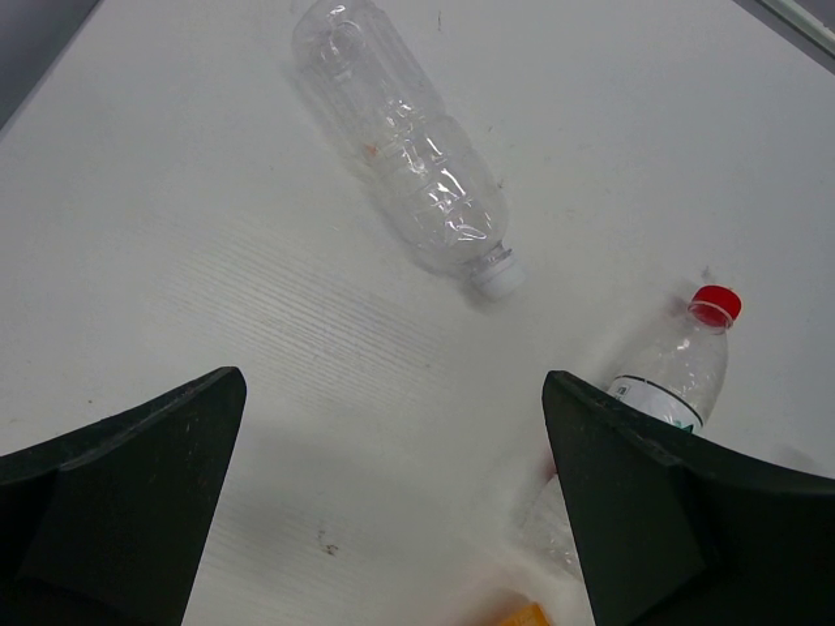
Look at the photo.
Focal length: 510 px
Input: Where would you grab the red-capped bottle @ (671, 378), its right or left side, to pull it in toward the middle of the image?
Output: left
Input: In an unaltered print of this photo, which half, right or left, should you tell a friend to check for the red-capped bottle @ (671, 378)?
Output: right
